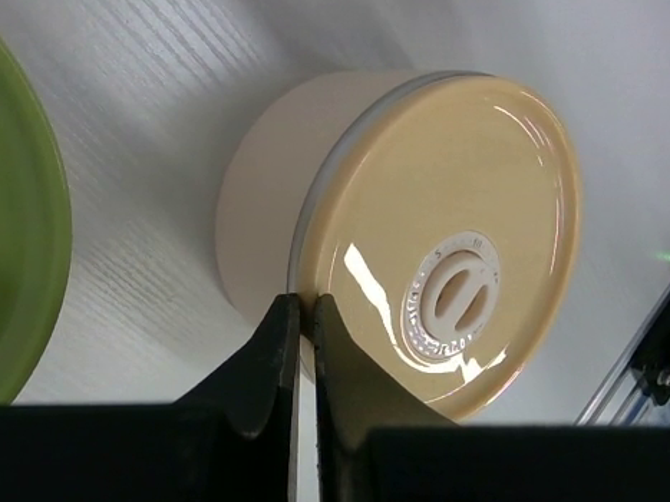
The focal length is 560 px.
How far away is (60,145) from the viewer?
161 mm

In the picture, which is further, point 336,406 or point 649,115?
point 649,115

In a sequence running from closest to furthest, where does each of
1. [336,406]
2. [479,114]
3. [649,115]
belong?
[336,406] → [479,114] → [649,115]

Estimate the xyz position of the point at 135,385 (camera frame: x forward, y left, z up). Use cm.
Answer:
(19.8, 7.2, -4.8)

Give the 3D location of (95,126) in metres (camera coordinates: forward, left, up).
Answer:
(0.165, 0.073, 0.038)

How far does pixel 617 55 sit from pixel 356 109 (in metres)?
0.22

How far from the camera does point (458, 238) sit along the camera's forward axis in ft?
0.57

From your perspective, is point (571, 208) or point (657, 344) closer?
point (571, 208)

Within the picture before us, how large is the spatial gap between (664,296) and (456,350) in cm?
32.3

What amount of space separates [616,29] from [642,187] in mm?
111

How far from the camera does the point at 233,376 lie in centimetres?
9.0

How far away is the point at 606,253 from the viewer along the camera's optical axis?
36.5 centimetres

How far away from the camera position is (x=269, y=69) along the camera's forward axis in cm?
19.3

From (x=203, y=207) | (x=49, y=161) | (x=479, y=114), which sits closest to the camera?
(x=49, y=161)

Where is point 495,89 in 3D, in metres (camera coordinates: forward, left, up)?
(0.161, -0.046, 0.046)

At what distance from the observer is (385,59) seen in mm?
221

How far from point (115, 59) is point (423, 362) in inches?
5.26

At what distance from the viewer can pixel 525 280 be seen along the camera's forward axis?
200 millimetres

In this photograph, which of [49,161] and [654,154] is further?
[654,154]

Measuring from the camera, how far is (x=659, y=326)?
430 millimetres

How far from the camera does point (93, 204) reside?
0.17 metres

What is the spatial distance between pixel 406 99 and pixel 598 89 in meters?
0.21

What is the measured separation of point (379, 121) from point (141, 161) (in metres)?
0.08
